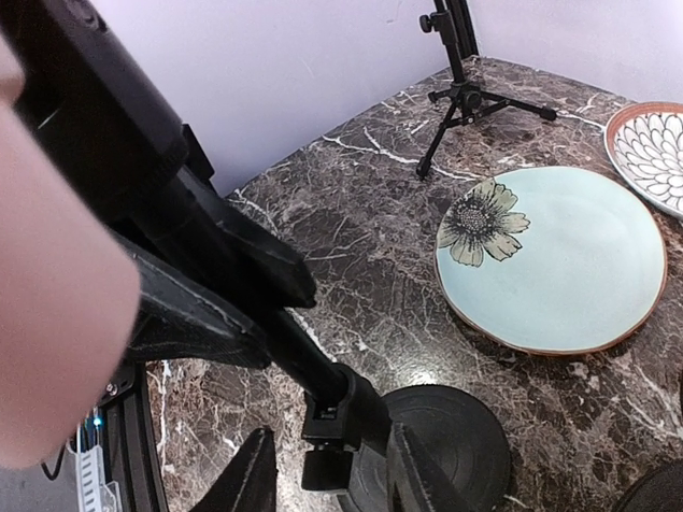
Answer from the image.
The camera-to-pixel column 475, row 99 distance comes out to 39.3 cm.
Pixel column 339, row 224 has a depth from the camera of 40.3 cm.
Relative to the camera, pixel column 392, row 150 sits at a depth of 46.7 cm.
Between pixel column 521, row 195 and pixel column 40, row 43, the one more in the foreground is pixel column 40, row 43.
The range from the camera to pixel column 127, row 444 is 29.4 cm.
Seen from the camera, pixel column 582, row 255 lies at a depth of 25.6 cm.
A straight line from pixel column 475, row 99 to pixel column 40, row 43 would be 44.1 cm long.
